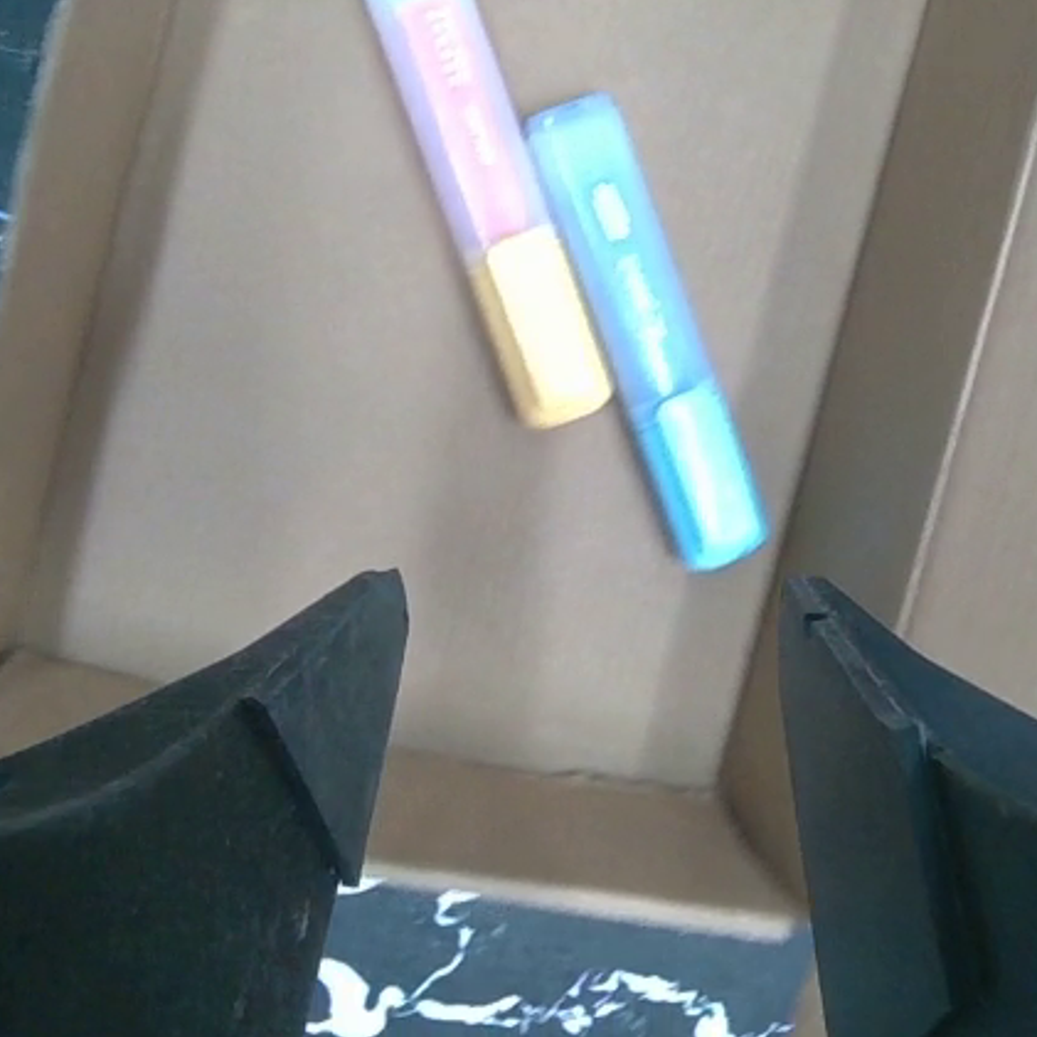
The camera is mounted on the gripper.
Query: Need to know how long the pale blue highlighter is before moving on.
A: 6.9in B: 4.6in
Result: B: 4.6in
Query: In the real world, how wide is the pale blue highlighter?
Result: 0.9in.
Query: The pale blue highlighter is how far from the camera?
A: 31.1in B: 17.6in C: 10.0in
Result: C: 10.0in
